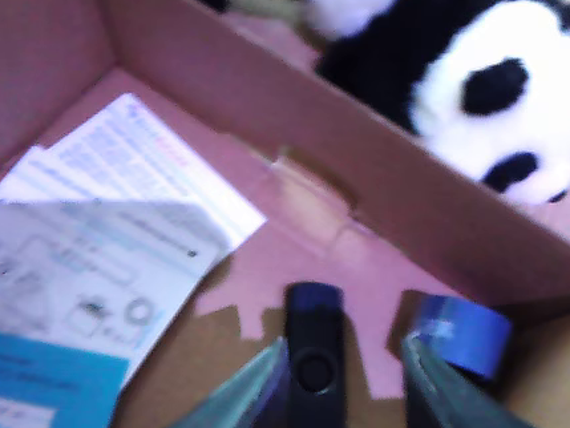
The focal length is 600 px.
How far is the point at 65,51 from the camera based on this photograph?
0.220 metres

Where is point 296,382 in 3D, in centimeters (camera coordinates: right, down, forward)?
(0.4, 5.2, 18.5)

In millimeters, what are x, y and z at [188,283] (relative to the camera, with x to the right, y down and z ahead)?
(-33, 24, 209)

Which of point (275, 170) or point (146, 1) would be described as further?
point (275, 170)

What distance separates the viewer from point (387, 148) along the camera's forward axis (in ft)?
0.592

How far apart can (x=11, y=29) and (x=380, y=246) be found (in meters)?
0.139

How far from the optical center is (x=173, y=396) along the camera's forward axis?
196mm

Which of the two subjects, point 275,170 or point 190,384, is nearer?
point 190,384

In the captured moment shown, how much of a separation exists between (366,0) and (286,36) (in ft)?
0.170

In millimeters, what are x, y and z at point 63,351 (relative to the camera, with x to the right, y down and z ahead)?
(-70, 44, 197)

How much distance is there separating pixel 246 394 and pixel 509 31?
0.502ft

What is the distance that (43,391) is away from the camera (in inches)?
7.54

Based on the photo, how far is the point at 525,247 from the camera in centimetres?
17.2

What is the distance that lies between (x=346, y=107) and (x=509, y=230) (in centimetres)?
6.0

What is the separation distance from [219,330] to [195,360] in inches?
0.50

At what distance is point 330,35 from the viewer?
23.6 cm

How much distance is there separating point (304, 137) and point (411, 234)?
50mm

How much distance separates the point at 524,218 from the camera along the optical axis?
6.43 inches

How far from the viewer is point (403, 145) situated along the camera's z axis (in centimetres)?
17.5

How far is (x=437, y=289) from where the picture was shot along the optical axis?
0.706ft
